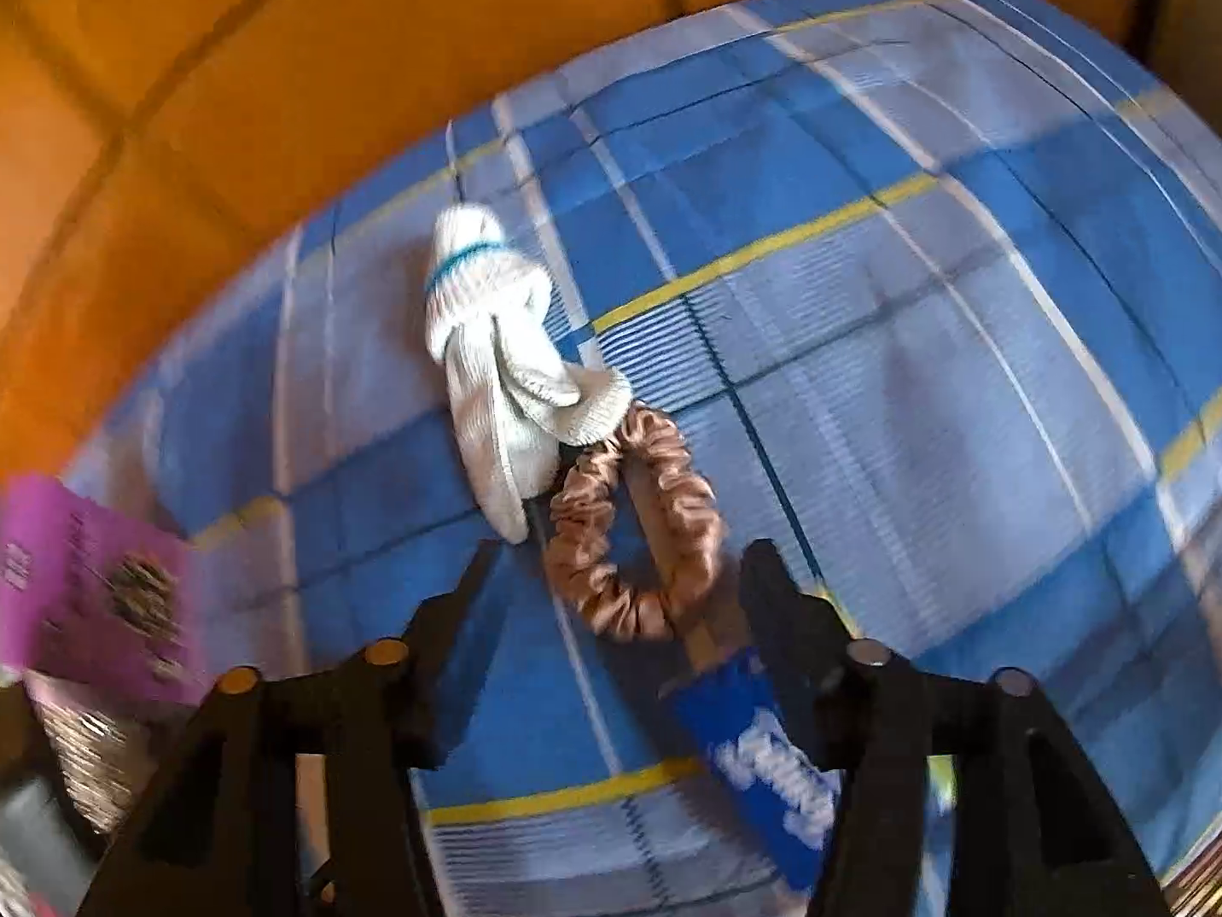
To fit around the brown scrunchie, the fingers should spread 57 millimetres.
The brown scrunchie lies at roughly 145 millimetres from the camera.
